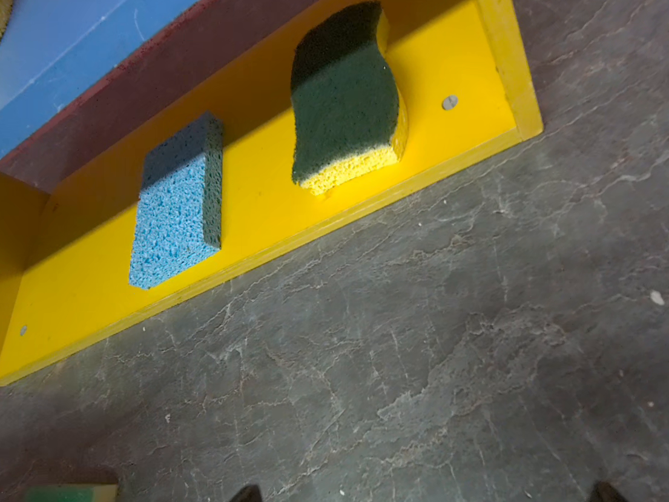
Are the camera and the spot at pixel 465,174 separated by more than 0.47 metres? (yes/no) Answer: No.
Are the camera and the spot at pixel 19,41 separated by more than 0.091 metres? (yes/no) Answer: Yes.
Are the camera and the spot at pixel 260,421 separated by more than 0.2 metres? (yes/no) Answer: Yes.
